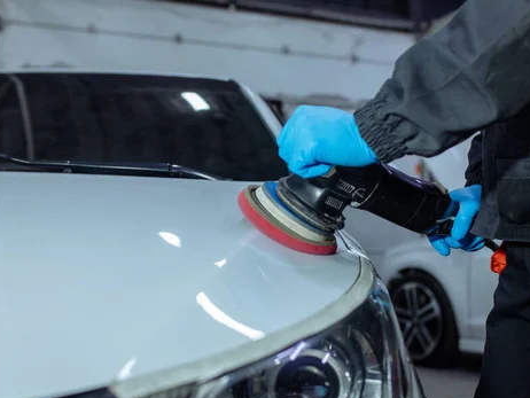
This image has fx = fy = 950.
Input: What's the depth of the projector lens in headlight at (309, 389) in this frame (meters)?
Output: Roughly 1.024 meters from the viewpoint.
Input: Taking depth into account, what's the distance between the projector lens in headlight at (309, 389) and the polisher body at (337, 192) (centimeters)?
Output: Looks like 29.1 centimeters.
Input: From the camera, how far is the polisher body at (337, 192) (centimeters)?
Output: Roughly 121.1 centimeters from the viewpoint.
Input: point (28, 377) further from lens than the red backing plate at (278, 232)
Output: no
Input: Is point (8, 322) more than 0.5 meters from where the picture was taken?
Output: yes
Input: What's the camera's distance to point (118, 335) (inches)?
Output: It's about 39.1 inches away.
